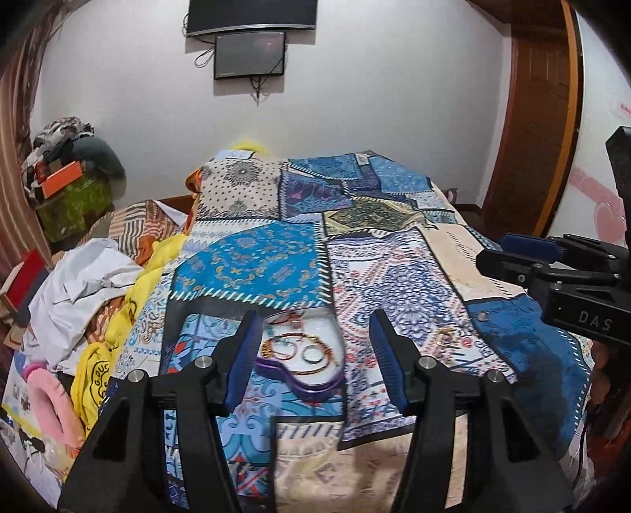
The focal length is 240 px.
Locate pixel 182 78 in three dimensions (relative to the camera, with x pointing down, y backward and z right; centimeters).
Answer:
(-102.2, -96.6, -77.8)

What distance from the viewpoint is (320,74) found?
1152 millimetres

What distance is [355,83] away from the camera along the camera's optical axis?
1.22 meters

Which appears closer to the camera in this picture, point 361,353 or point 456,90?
point 361,353

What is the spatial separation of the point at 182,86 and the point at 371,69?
3.784 feet

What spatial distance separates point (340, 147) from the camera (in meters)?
1.48

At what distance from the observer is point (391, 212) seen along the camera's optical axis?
1.826 ft

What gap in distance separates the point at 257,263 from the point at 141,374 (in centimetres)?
29.6

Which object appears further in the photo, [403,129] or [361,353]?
[403,129]

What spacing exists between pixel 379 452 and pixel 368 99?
5.423 ft

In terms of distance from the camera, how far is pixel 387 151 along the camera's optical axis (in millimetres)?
1549

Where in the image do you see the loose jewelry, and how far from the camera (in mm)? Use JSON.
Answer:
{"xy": [446, 334], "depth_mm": 220}

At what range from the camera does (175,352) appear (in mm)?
222

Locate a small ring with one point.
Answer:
(312, 353)

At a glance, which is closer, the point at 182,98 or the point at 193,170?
the point at 182,98

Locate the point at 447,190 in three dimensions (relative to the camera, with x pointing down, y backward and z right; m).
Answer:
(-0.474, -1.577, 0.977)

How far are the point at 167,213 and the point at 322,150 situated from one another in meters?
1.03

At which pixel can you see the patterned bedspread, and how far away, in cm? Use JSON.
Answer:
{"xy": [252, 268], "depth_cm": 34.1}

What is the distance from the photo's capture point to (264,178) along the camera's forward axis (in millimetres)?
632

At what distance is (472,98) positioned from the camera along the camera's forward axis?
134.2 cm
